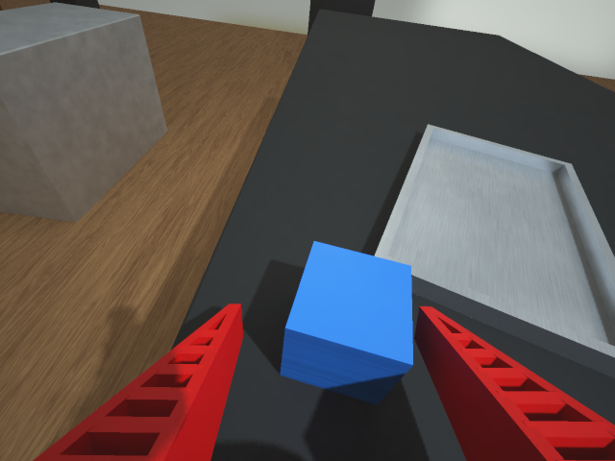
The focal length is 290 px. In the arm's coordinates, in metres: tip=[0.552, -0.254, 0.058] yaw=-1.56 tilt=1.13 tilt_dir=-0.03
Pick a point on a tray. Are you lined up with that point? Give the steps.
Tray: pixel (506, 245)
Spot straight below the gripper: (321, 347)
Error right in the image: about 0.128 m
Error up in the image: about 0.076 m
Image right, in the arm's axes = (cos(yaw), sin(yaw)) = (cos(-1.56), sin(-1.56)) = (0.011, -1.000)
Image up, in the arm's axes = (-sin(yaw), cos(yaw)) = (1.000, 0.011)
Move = error right * image right + error up * image up = 0.128 * (0.011, -1.000) + 0.076 * (1.000, 0.011) = (0.077, -0.127) m
Target = tip + move = (0.552, -0.254) + (0.077, -0.127) = (0.629, -0.381) m
Length of the move = sqrt(0.077^2 + (-0.127)^2) = 0.149 m
Lined up (within 0.02 m)? 0.149 >= 0.02, so no
